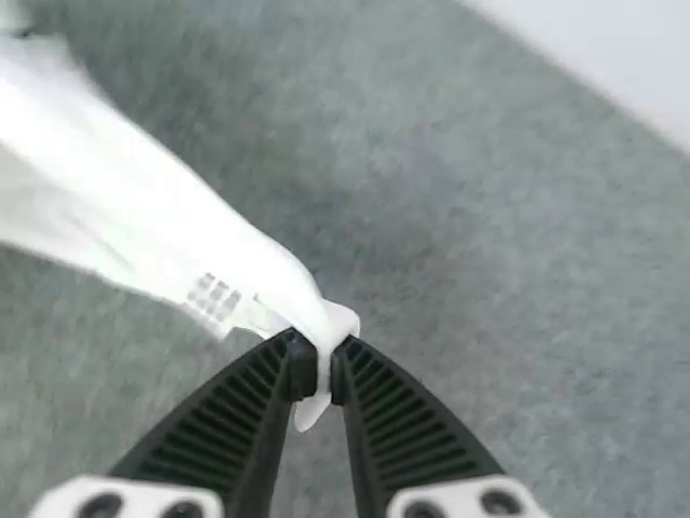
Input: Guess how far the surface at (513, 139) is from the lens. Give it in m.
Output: 0.405 m
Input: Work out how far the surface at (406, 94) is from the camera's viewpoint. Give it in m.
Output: 0.371 m
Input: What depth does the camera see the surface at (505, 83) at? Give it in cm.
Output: 40.9 cm
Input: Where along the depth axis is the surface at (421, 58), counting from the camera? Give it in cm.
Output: 38.0 cm
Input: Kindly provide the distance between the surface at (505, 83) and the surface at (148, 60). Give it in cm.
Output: 27.6 cm
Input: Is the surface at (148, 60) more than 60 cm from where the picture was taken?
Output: no
